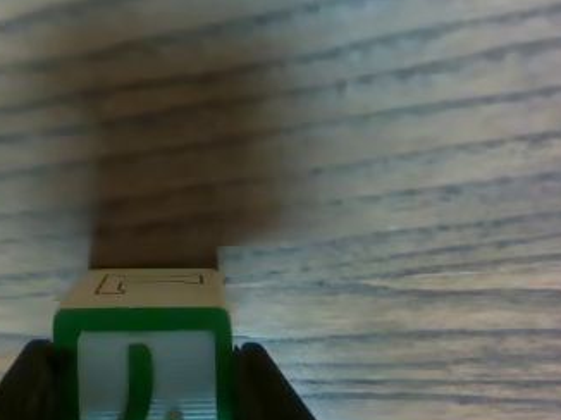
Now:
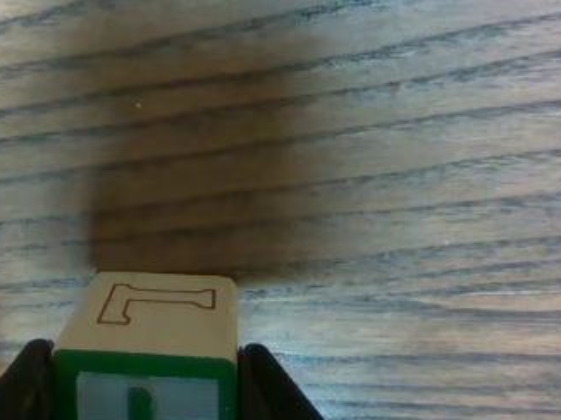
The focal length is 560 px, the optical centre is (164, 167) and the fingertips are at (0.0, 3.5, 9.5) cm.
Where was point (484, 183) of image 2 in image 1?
[425, 173]
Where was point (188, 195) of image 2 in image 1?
[155, 189]
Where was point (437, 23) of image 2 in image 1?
[379, 27]
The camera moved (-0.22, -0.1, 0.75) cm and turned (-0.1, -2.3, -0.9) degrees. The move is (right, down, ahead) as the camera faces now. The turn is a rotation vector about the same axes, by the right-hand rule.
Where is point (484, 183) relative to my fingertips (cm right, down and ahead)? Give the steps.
Match in image 1: (425, 173)
Lens distortion: small
With the camera's turn undone = (425, 173) rotated by (0.1, 2.3, 0.9) degrees = (453, 176)
Parallax in x = 453 - 484 = -31 px
Pixels from centre = 453 - 164 = 289 px
Depth = (focal length · move right - pixels from centre · move ahead) / parallax = (560 · (-0.22) - 289 · 0.75) / (-31) = (-123.2 - 216.75) / (-31) = -339.95 / (-31) = 11.0 cm
Right of the camera = (x - centre x) · depth / focal length = (484 - 164) · 11.0 / 560 = 6.3 cm
Down from the camera = (y - centre y) · depth / focal length = (183 - 167) · 11.0 / 560 = 0.3 cm
From the fingertips = (right, down, depth) - fingertips = (6.3, 0.3, 11.0) - (0.0, 3.5, 9.5) = (6.3, -3.2, 1.5) cm
Between the fingers? no
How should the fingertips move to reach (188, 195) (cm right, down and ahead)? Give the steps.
Match in image 1: (155, 189)
Lens distortion: small
With the camera's turn undone = (155, 189) rotated by (0.1, 2.3, 0.9) degrees = (177, 188)
Parallax in x = 177 - 188 = -11 px
Pixels from centre = 177 - 164 = 13 px
Depth = (focal length · move right - pixels from centre · move ahead) / parallax = (560 · (-0.22) - 13 · 0.75) / (-11) = (-123.2 - 9.75) / (-11) = -132.95 / (-11) = 12.1 cm
Right of the camera = (x - centre x) · depth / focal length = (188 - 164) · 12.1 / 560 = 0.5 cm
Down from the camera = (y - centre y) · depth / focal length = (195 - 167) · 12.1 / 560 = 0.6 cm
From the fingertips = (right, down, depth) - fingertips = (0.5, 0.6, 12.1) - (0.0, 3.5, 9.5) = (0.5, -2.9, 2.6) cm
Between the fingers? no
